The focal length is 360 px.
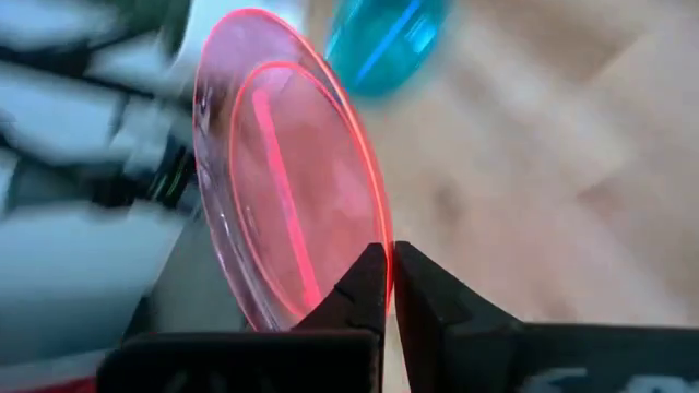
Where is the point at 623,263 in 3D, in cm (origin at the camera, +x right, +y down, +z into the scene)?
(14.8, 3.7, 19.4)

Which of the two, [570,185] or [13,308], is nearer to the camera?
[570,185]

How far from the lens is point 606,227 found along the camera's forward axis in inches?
7.95

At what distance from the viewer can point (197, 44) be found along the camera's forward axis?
0.376m

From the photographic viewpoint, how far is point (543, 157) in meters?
0.231

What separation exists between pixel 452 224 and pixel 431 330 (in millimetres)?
218

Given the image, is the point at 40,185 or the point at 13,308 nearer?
the point at 40,185

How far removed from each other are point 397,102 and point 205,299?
8.894 ft

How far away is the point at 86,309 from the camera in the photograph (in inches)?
121.10

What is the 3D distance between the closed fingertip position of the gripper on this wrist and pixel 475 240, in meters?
0.168

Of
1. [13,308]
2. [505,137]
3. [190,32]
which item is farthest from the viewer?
[13,308]

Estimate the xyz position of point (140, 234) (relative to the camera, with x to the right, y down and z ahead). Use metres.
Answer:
(-1.789, 0.306, 2.913)

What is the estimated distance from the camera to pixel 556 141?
0.741 ft

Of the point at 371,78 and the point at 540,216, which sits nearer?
the point at 540,216

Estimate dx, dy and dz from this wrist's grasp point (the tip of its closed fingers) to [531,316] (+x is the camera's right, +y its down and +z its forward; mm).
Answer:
(102, 58, 116)

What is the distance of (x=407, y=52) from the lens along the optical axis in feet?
1.070

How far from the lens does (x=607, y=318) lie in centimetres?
19.7

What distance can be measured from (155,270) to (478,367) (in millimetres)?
3695

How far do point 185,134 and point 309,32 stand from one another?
1.009ft

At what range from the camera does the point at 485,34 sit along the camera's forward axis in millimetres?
271

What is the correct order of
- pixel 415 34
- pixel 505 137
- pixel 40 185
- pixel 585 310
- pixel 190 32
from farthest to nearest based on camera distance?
1. pixel 40 185
2. pixel 190 32
3. pixel 415 34
4. pixel 505 137
5. pixel 585 310

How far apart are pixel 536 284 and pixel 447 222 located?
77mm

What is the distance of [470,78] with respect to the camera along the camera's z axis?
276mm

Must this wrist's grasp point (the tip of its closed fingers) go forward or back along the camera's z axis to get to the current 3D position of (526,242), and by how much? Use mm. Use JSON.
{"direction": "forward", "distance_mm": 123}

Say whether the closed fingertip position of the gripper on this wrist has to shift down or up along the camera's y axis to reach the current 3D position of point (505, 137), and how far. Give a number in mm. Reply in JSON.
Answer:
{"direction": "up", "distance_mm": 61}

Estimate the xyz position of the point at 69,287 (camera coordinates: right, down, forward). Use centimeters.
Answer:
(-235.6, 74.3, 287.5)

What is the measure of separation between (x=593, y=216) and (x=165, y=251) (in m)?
3.483
